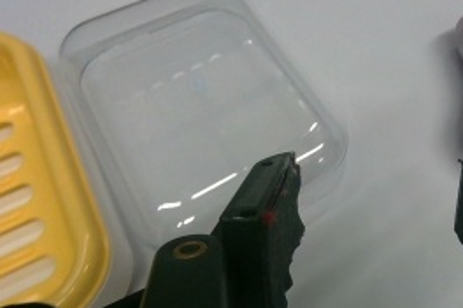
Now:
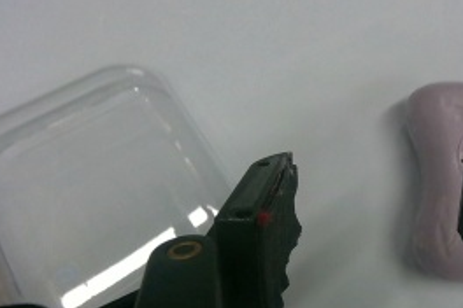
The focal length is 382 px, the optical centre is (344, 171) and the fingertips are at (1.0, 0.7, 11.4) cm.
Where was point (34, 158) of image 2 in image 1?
[127, 60]
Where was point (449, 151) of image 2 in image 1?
out of view
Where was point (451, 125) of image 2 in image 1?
out of view
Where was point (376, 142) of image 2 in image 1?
[429, 62]
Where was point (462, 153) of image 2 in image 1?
out of view
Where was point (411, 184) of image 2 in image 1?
out of view
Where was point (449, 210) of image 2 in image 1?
out of view
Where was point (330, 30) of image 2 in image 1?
out of view
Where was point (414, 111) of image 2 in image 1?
out of view
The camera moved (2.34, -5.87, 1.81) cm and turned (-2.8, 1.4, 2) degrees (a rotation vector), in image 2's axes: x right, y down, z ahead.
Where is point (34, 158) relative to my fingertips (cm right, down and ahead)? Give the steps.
Same point in image 1: (127, 60)
Lens distortion: small
Without the rotation = (127, 60) rotated by (2.8, -1.4, -2) degrees = (107, 46)
Disparity in y = 46 - 158 = -112 px
Pixels from centre = 46 - 171 = -125 px
Depth = (focal length * move down - pixels from centre * move ahead) / disparity = (382 * (-5.87) - (-125) * 1.81) / (-112) = (-2242.34 - (-226.25)) / (-112) = -2016.09 / (-112) = 18.0 cm
Right of the camera ~ -14.8 cm
Down from the camera ~ -0.6 cm
From the fingertips = (right, down, depth) - fingertips = (-14.8, -0.6, 18.0) - (1.0, 0.7, 11.4) = (-15.8, -1.3, 6.6) cm
Between the fingers? no
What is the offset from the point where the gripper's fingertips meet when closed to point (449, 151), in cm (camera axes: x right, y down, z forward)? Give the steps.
Same point in image 1: out of view, so can't triangulate
Depth ~ 16.0 cm
Right of the camera = (x - centre x) * depth / focal length = (449 - 344) * 16.0 / 382 = 4.4 cm
Down from the camera = (y - centre y) * depth / focal length = (151 - 171) * 16.0 / 382 = -0.8 cm
From the fingertips = (right, down, depth) - fingertips = (4.4, -0.8, 16.0) - (1.0, 0.7, 11.4) = (3.4, -1.5, 4.6) cm
Between the fingers? no
